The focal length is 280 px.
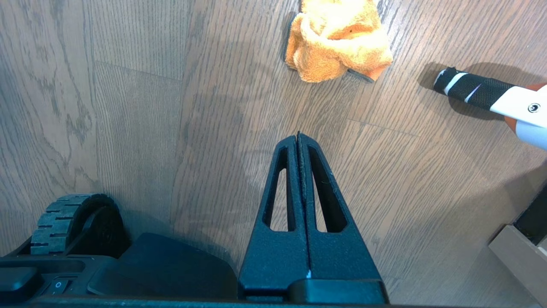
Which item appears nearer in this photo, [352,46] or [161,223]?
[352,46]

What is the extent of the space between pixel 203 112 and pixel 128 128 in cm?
12.5

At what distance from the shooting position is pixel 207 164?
1.510ft

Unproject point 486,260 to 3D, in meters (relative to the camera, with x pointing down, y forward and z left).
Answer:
(0.222, 0.555, -0.443)

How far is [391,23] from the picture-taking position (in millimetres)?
366

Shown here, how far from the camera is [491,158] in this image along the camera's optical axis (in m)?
0.453

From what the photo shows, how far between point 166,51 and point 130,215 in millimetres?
311

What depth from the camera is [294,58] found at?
34.6 centimetres

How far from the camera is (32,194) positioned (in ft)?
1.618

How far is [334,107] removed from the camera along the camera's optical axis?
1.367ft

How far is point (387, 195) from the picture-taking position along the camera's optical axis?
0.486 m

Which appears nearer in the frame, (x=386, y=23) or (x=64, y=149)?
(x=386, y=23)

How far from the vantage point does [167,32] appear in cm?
37.1

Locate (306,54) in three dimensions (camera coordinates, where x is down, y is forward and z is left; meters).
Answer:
(-0.113, 0.313, -0.039)

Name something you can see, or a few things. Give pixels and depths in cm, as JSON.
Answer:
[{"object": "base wheel", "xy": [63, 223], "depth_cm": 38.4}, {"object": "cloth", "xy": [337, 38], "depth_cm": 32.0}]

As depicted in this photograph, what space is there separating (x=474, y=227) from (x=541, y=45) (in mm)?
326

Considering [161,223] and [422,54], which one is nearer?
[422,54]

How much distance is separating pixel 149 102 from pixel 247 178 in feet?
0.639
